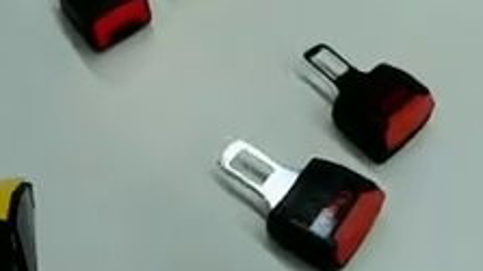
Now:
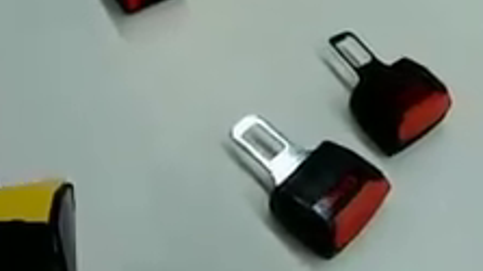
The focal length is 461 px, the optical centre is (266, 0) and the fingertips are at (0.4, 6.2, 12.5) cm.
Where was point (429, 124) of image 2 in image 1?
[415, 127]
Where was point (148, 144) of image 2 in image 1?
[136, 180]
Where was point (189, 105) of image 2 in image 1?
[172, 135]
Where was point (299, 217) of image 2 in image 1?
[299, 238]
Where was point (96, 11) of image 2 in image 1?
[66, 53]
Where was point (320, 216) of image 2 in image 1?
[319, 236]
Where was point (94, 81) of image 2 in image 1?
[73, 123]
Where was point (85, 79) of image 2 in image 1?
[64, 122]
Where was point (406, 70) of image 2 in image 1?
[385, 76]
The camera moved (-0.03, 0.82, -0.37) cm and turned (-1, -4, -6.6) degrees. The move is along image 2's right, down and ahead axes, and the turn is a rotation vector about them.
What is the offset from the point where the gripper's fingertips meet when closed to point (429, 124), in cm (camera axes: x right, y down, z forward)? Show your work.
Same point in image 1: (415, 127)
Lens distortion: large, but it has little effect on this depth
Corrected for the turn = (415, 127) rotated by (1, 4, 6.6) degrees = (435, 140)
Disparity in y = 140 − 124 = 16 px
Pixels from centre = 140 − 0 = 140 px
Depth = (focal length × move down − pixels from centre × move ahead) / disparity = (461 × 0.82 − 140 × (-0.37)) / 16 = (378.02 − (-51.8)) / 16 = 429.82 / 16 = 26.9 cm
Right of the camera ≈ 10.2 cm
Down from the camera ≈ 7.8 cm
Offset = (right, down, depth) − fingertips = (10.2, 7.8, 26.9) − (0.4, 6.2, 12.5) = (9.8, 1.6, 14.4) cm
Between the fingers? no
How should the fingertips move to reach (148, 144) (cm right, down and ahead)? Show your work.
Same point in image 1: (136, 180)
Lens distortion: too large to triangulate
Estimated depth ≈ 25.9 cm
Right of the camera ≈ -7.1 cm
Down from the camera ≈ 8.5 cm
Offset = (right, down, depth) − fingertips = (-7.1, 8.5, 25.9) − (0.4, 6.2, 12.5) = (-7.5, 2.3, 13.4) cm
Between the fingers? no
